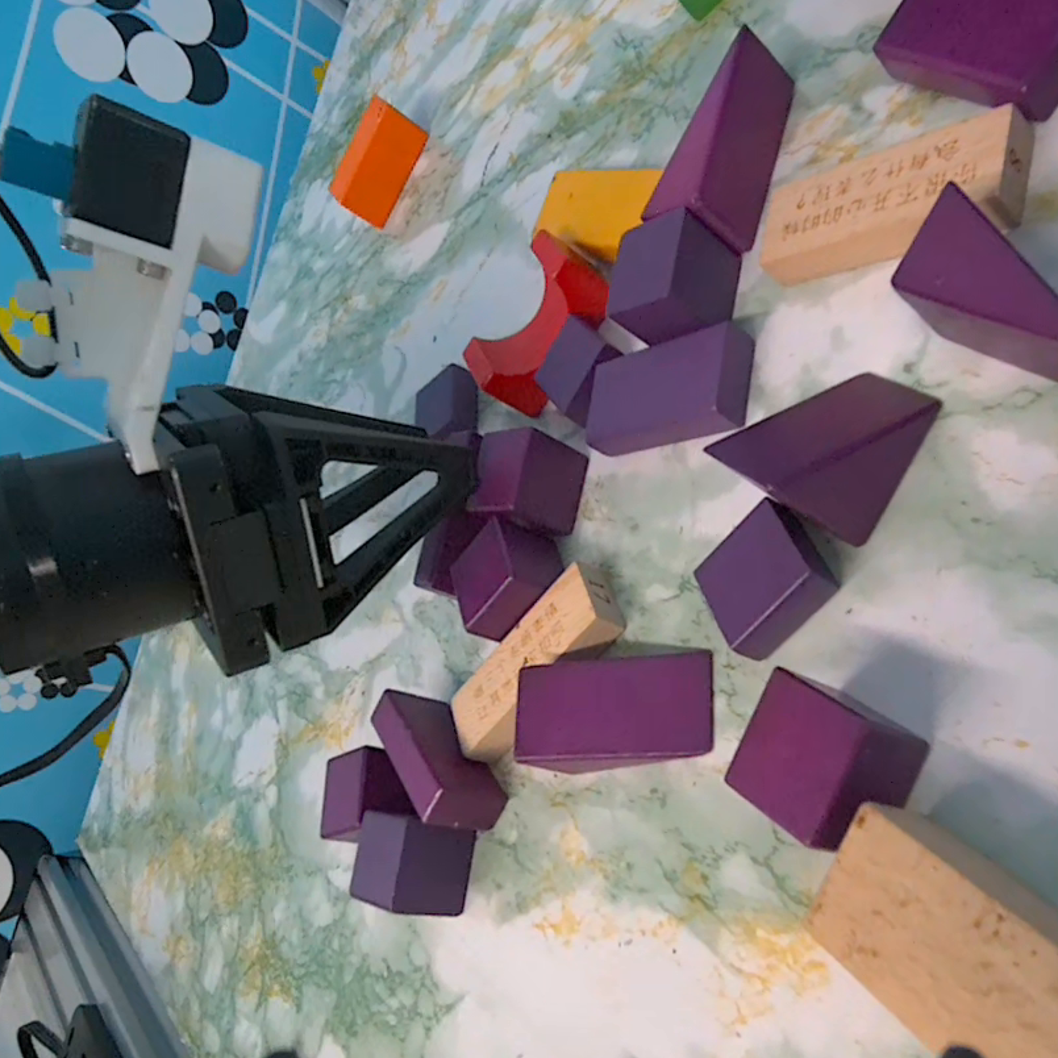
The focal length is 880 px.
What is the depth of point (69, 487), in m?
0.251
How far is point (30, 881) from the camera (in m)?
0.666
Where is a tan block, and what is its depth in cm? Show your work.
Position in the image: (849, 215)
Opposite edges: (761, 249), (1029, 159)
Apparent size = √((1029 − 761)² + (249 − 159)²) = 283 px
Real size ≈ 7.3 cm
Distance from the camera = focal length × real size ÷ apparent size = 880 × 7.3 ÷ 283 = 22.7 cm
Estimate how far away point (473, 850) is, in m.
0.308
